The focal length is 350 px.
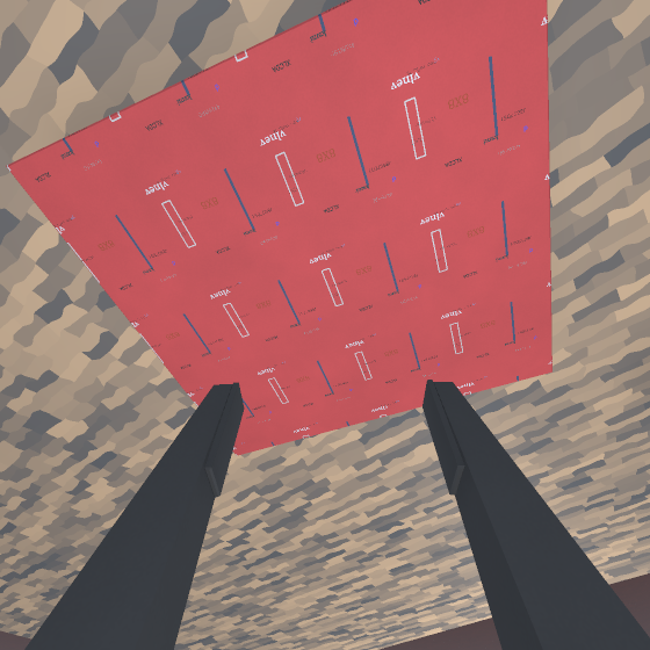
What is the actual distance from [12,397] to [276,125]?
31.7 centimetres

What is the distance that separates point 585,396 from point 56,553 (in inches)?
24.48

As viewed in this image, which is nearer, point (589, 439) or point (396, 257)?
point (396, 257)

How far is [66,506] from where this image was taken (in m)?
0.38

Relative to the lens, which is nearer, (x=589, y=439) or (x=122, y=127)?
(x=122, y=127)

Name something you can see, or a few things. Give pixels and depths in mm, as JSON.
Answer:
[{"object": "box", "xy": [329, 212], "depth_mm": 175}]

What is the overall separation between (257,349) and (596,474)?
1.278 feet

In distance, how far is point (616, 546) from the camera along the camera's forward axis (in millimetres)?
453

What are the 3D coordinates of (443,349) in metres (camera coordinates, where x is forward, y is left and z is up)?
(0.223, -0.077, -0.016)

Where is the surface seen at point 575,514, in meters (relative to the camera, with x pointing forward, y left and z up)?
(0.410, -0.296, -0.225)

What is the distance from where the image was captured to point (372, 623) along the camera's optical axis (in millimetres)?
580

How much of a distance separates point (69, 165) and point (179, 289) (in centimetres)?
7.4

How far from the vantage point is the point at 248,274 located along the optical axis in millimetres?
192

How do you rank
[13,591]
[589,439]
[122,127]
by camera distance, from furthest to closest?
[13,591] > [589,439] > [122,127]

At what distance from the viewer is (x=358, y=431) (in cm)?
32.3

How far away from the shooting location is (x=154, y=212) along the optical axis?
17.3cm

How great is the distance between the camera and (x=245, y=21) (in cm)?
16.6

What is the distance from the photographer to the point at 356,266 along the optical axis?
191 millimetres
